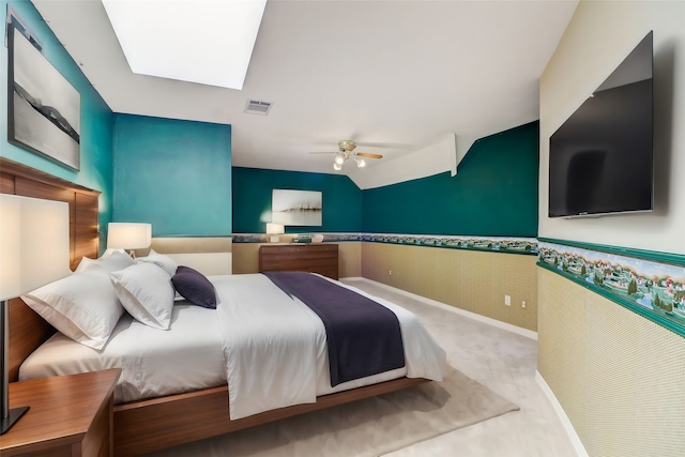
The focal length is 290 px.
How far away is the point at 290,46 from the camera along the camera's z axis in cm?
207

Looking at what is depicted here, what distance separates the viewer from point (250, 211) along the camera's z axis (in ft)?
20.1

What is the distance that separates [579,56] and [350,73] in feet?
5.07

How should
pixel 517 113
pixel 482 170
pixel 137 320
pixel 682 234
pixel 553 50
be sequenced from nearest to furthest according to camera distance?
1. pixel 682 234
2. pixel 137 320
3. pixel 553 50
4. pixel 517 113
5. pixel 482 170

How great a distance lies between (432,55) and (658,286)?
6.33 ft

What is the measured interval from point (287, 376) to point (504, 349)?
246 centimetres

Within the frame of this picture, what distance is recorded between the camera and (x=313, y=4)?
1.69 metres

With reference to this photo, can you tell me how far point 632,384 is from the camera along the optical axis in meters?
1.16

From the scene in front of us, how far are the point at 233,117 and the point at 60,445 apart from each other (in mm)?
3280

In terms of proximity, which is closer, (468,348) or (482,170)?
(468,348)

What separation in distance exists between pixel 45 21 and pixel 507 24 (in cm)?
295

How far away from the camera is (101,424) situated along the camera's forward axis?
117cm

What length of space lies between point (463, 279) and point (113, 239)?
4.23 m

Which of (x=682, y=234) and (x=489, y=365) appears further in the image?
(x=489, y=365)

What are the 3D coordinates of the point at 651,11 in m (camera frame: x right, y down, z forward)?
(1.21, -0.85, 1.13)

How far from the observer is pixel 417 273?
515cm

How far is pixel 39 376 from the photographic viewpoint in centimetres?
132

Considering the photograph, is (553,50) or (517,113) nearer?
(553,50)

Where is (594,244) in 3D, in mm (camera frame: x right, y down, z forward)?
(1338, 85, 1532)

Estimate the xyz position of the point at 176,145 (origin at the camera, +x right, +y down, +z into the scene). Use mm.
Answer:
(-2056, -1031, 3566)

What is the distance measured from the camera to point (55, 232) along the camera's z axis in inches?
40.2

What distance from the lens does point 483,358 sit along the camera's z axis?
2809 millimetres

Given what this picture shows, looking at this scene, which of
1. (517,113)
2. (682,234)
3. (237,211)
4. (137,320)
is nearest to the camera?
(682,234)
